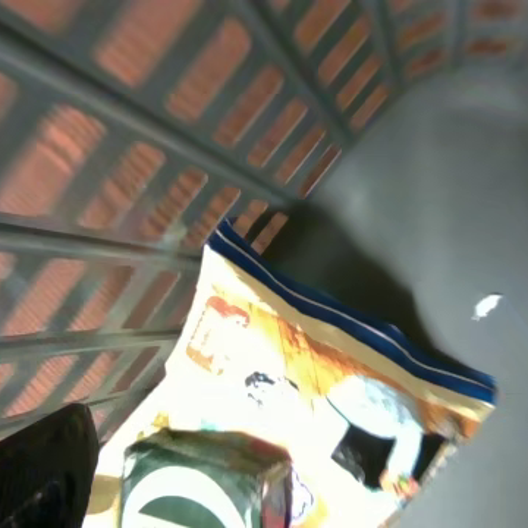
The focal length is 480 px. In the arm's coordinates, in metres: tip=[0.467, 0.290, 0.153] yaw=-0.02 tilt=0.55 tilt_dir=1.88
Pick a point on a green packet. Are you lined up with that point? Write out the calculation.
Green packet: pixel (206, 478)
Where the gripper would land: (363, 368)
Offset right in the image ≈ -0.055 m
Offset up in the image ≈ -0.039 m
Image right, in the arm's axes = (cos(yaw), sin(yaw)) = (cos(-0.02), sin(-0.02)) = (1.000, -0.020)
Image up, in the arm's axes = (-sin(yaw), cos(yaw)) = (0.020, 1.000)
Move = offset right × image right + offset up × image up = -0.055 × (1.000, -0.020) + (-0.039) × (0.020, 1.000) = (-0.056, -0.038) m
New position = tip + move = (0.467, 0.290) + (-0.056, -0.038) = (0.411, 0.252) m
Distance to move = √((-0.056)² + (-0.038)²) = 0.068 m
Lined up (within 0.02 m)? 0.068 ≥ 0.02, so no
